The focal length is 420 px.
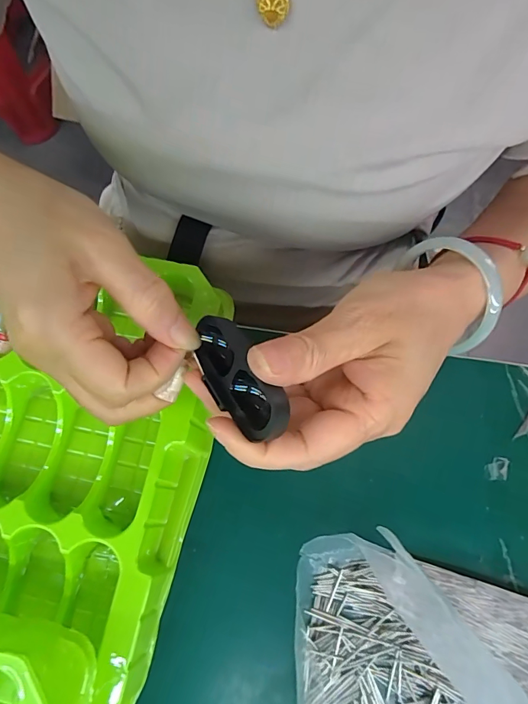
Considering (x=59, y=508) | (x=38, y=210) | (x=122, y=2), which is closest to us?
(x=38, y=210)

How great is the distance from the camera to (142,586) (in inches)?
7.19

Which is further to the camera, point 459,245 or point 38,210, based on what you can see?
point 459,245

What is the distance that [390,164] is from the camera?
0.677ft

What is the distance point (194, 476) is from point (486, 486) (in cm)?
15.9

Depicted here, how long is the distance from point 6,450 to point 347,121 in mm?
244

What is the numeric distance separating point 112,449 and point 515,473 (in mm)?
222

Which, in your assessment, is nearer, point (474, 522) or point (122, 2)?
point (122, 2)

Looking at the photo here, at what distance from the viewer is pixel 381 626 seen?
19.9 cm

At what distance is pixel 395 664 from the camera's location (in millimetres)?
194

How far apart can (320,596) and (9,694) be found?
0.480ft

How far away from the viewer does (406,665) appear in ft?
0.633

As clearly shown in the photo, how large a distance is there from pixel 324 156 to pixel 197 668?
0.863 feet

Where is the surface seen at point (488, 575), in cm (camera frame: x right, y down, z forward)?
(11.4, 11.5, 21.1)

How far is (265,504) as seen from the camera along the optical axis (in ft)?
0.755

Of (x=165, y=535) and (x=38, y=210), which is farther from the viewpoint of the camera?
(x=165, y=535)

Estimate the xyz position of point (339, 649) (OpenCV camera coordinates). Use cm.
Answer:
(3.6, 14.6, 19.5)

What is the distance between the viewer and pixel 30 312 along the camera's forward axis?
0.149 meters

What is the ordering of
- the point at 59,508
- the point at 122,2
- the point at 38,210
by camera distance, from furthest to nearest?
the point at 59,508, the point at 122,2, the point at 38,210

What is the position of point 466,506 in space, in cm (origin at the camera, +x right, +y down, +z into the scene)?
(10.9, 8.5, 22.6)

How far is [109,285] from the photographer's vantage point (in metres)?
0.166

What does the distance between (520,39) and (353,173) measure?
74mm

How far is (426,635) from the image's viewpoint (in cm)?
19.4
